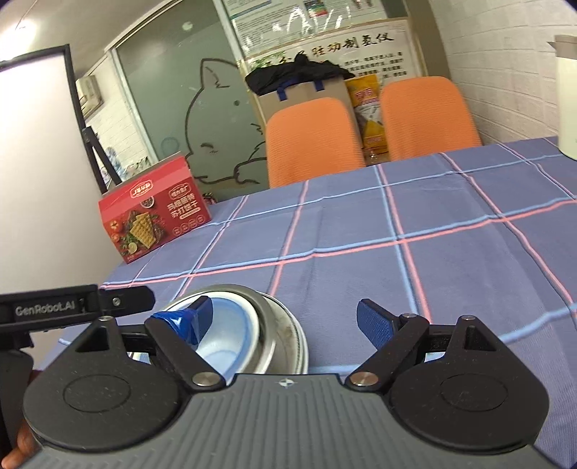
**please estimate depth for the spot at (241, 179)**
around 168.3 cm

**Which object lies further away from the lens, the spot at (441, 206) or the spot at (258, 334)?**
the spot at (441, 206)

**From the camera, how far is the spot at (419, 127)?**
around 84.3 cm

